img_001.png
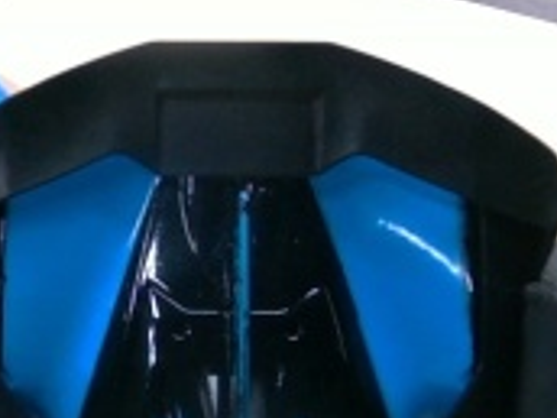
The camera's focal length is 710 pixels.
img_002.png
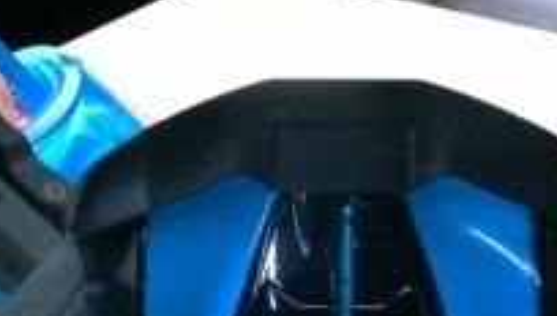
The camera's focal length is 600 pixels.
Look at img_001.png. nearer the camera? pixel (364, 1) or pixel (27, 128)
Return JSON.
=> {"result": "pixel (27, 128)"}
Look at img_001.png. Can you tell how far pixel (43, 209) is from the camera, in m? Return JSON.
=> {"result_m": 0.072}
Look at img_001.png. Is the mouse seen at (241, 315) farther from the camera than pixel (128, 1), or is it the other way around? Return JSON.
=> {"result": "pixel (128, 1)"}
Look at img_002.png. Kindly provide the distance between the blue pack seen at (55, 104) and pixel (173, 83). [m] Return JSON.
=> {"result_m": 0.186}
